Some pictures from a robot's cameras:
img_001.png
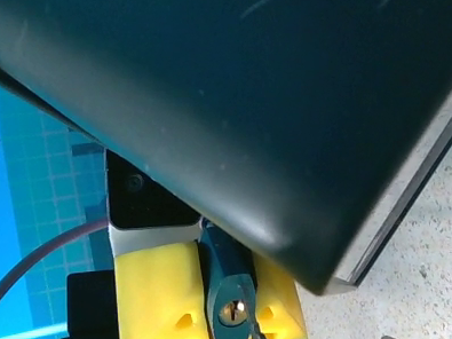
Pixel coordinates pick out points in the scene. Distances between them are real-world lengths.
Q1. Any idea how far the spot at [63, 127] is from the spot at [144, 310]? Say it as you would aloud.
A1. Seventy-three centimetres.

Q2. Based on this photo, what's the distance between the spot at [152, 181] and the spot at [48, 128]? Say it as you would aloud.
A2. Sixty-five centimetres.

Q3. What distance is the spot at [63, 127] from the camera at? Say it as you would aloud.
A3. Eighty centimetres.

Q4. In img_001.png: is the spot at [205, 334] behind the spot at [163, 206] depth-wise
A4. Nope.

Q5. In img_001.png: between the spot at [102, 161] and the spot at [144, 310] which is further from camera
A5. The spot at [102, 161].

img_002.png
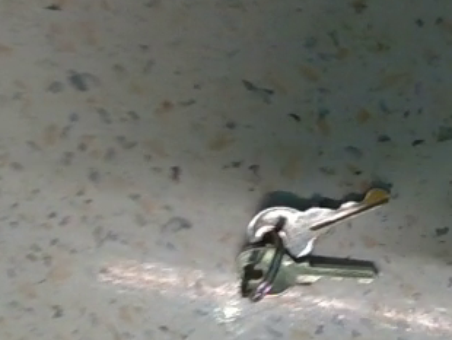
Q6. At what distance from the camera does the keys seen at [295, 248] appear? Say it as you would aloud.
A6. Twelve centimetres.

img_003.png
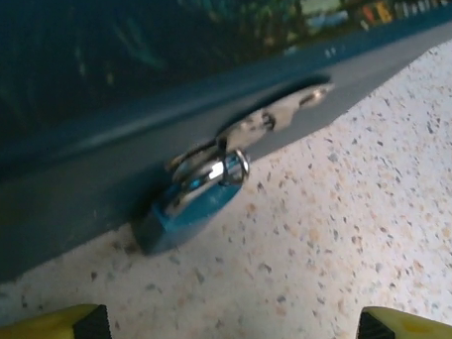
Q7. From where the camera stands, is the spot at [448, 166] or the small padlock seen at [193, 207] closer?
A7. The small padlock seen at [193, 207].

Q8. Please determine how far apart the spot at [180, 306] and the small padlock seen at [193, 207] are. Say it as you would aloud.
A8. Three centimetres.

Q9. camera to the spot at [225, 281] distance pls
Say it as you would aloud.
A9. Eleven centimetres.

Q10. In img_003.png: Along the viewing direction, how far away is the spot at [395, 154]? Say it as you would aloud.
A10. Sixteen centimetres.

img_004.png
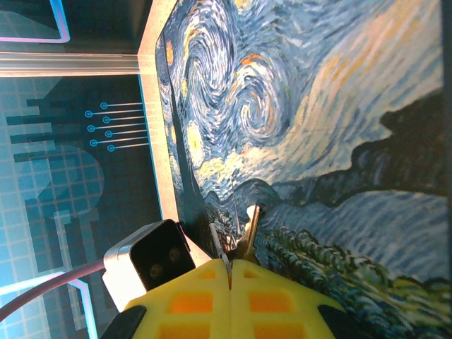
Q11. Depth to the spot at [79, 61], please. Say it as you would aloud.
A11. Sixty-six centimetres.

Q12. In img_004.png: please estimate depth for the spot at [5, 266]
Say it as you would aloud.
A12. Sixty-two centimetres.

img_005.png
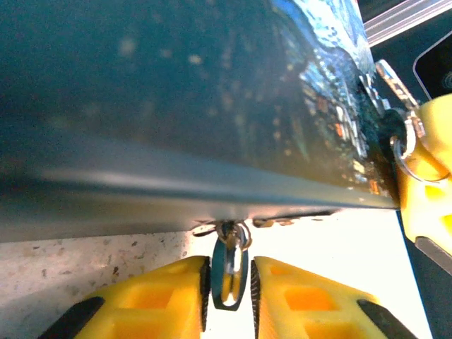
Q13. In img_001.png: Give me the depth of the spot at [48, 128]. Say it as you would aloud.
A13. Seventy-nine centimetres.

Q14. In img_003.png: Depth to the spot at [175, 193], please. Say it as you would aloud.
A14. Eight centimetres.

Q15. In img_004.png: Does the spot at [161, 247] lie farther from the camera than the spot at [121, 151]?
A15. Nope.

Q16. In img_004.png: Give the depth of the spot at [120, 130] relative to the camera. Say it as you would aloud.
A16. Seventy-two centimetres.

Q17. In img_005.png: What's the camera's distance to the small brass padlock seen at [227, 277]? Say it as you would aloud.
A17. Seven centimetres.

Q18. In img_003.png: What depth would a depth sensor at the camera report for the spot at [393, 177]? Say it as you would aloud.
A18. Sixteen centimetres.

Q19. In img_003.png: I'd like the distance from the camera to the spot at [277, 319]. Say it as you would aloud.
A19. Twelve centimetres.

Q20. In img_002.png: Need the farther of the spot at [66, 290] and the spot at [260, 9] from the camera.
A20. The spot at [66, 290].

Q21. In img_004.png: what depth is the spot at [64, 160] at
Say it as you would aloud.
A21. Sixty-seven centimetres.

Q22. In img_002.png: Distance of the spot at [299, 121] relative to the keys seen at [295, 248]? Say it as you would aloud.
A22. Three centimetres.

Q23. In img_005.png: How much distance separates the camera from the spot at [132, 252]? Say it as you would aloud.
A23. Nine centimetres.

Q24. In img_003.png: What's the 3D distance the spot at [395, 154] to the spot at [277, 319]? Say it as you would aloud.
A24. Nine centimetres.

